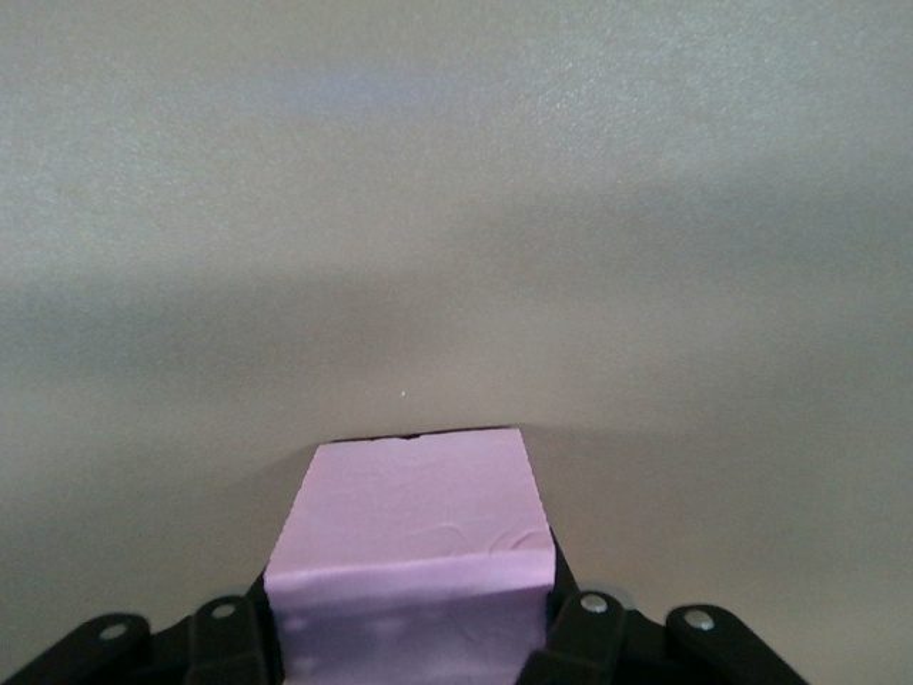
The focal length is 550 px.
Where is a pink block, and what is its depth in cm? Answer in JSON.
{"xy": [410, 571], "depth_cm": 11.0}
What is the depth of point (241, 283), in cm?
15.9
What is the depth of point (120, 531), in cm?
17.7
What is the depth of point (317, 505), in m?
0.13
